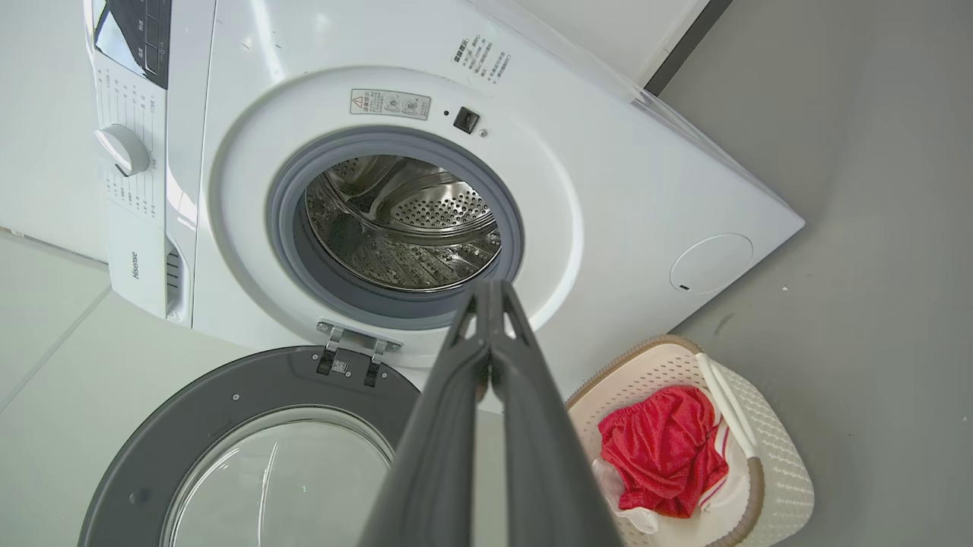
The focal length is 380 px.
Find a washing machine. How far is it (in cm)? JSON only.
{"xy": [289, 181], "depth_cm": 45.3}
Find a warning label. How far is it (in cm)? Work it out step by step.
Location: (373, 101)
Opposite edges: (350, 100), (430, 107)
Apparent span = √((430 - 350)² + (107 - 100)²) = 80 px
True span ≈ 8.3 cm
Depth = focal length · true span / apparent span = 380 · 8.3 / 80 = 39.4 cm
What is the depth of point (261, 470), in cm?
49.3
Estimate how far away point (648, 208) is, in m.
0.463
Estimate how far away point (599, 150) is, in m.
0.412
